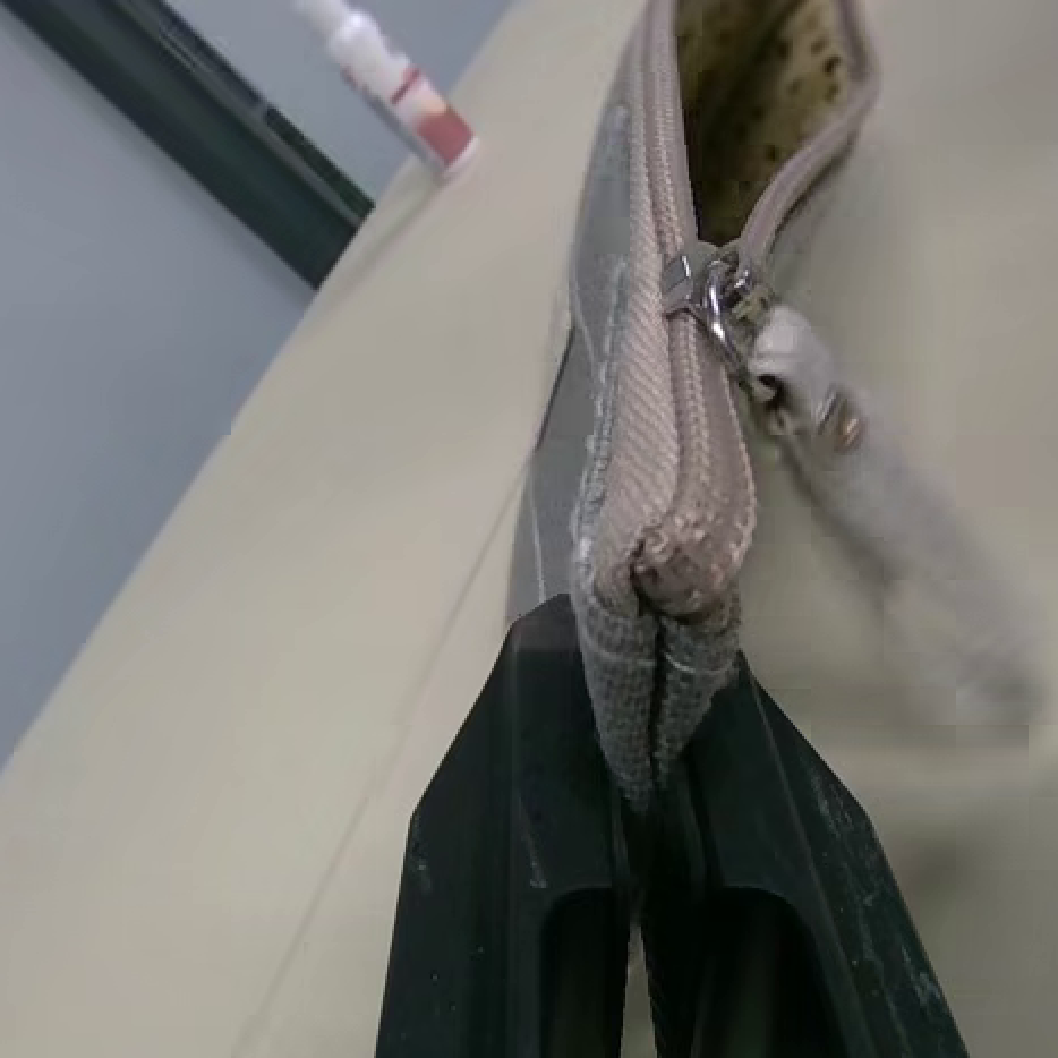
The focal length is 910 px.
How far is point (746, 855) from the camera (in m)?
0.061
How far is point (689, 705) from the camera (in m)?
0.066
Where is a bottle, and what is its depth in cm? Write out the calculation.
Position in the image: (377, 69)
Edges: (364, 96), (407, 59)
Apparent size = sqrt((407 - 364)^2 + (96 - 59)^2) = 57 px
Real size: about 3.6 cm
Distance = focal length * real size / apparent size = 910 * 3.6 / 57 = 57.5 cm
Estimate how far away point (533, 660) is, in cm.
7.5
